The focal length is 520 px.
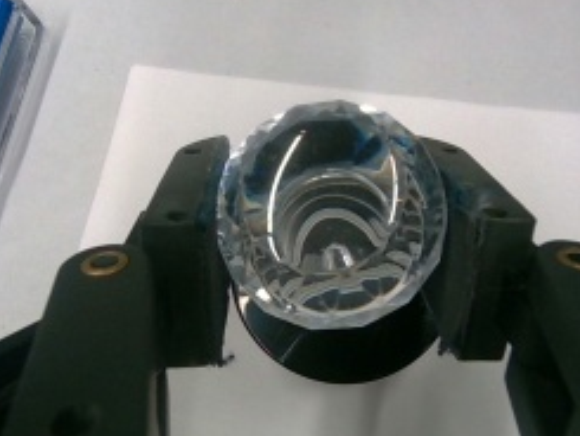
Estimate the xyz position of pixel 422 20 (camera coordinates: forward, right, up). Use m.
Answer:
(0.152, 0.040, 0.059)

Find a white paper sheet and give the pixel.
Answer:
(548, 157)

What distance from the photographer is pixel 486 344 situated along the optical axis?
0.291ft

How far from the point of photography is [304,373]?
10.2cm

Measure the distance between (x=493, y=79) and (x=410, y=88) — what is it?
23 millimetres

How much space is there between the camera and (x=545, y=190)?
5.27 inches

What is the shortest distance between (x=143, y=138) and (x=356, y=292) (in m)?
0.093

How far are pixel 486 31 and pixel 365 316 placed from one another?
104 millimetres

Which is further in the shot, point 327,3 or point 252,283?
point 327,3

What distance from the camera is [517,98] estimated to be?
14.2cm

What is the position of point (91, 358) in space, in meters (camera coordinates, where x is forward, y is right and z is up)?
(0.061, -0.023, -0.017)

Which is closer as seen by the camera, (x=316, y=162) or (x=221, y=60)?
(x=316, y=162)

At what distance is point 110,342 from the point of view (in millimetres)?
63

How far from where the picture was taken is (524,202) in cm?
13.4

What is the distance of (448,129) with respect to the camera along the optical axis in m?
0.142

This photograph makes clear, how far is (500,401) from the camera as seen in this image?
122 millimetres

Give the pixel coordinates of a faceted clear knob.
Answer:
[330,214]

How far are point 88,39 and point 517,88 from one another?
0.435ft
